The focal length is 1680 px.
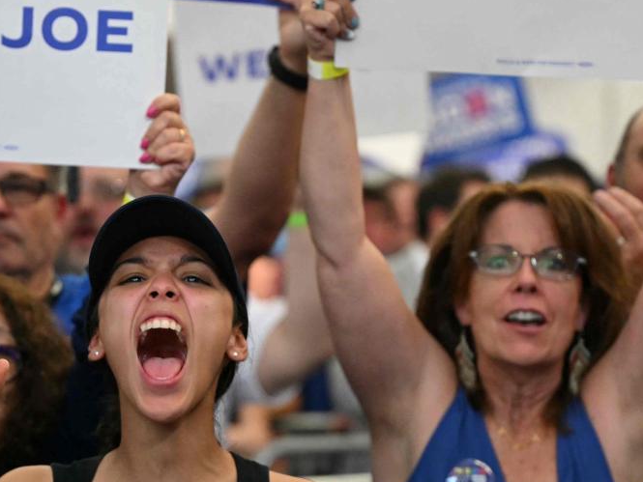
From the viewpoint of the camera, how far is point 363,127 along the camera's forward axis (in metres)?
5.24

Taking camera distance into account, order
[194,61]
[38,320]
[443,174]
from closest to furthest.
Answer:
1. [38,320]
2. [194,61]
3. [443,174]

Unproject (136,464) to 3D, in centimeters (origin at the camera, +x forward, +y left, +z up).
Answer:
(278, 31, -37)

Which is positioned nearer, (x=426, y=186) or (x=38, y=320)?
(x=38, y=320)

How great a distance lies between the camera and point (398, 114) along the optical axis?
5.27 m

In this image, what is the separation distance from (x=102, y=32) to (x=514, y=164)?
7.75 metres

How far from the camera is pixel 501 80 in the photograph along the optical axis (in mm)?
9950

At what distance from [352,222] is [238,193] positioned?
1.54ft

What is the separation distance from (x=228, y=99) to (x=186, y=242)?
2327 millimetres

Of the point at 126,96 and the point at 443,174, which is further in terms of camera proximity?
the point at 443,174

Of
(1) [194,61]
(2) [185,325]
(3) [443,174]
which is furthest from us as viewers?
(3) [443,174]

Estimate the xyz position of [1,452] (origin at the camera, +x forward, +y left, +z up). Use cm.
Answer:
(330, 63, -42)

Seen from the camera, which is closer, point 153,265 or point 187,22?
point 153,265

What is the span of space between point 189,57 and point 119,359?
2.50 meters

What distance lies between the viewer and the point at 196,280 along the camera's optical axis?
2832 millimetres

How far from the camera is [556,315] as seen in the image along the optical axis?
3453mm

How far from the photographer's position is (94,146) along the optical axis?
11.3 feet

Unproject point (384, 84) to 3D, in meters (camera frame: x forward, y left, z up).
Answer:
(5.31, -0.20, 0.49)

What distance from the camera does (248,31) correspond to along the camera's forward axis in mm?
5233

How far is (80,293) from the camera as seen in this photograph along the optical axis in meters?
3.95

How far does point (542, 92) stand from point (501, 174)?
445 inches

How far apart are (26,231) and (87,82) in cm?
65

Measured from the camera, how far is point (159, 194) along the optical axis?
115 inches
